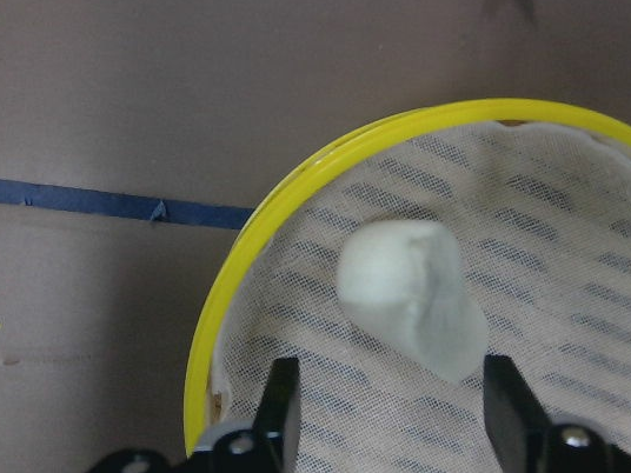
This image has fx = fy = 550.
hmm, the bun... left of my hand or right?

Right, no doubt.

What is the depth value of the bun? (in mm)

212 millimetres.

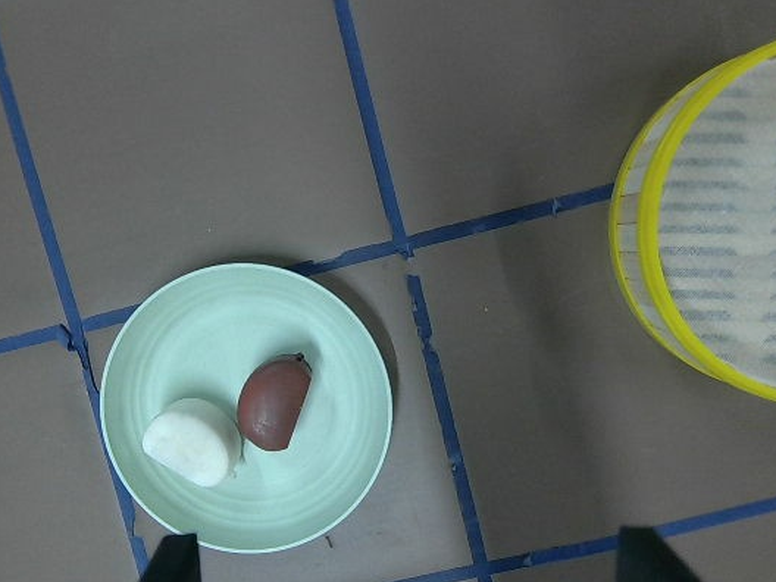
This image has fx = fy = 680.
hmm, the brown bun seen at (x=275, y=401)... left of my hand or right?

Left, no doubt.

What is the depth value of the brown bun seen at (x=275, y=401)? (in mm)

447 millimetres.

